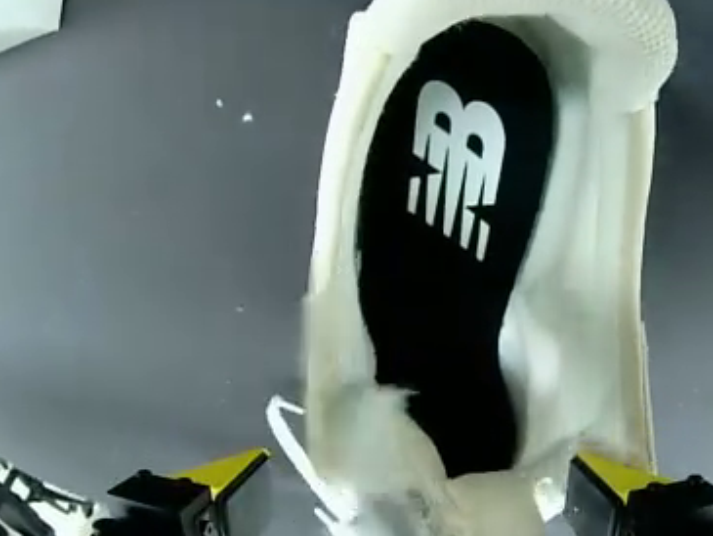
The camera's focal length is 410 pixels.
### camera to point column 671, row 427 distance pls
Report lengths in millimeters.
214 millimeters, roughly.

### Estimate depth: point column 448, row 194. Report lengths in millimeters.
About 131 millimeters from the camera.

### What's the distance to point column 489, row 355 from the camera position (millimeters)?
Depth: 150 millimeters.

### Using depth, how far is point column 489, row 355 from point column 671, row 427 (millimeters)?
Approximately 197 millimeters.

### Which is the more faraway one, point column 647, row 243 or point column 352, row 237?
Point column 647, row 243 is further away.

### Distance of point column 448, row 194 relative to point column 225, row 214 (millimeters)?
Roughly 103 millimeters.

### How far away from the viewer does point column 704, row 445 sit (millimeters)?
Somewhere near 222 millimeters.

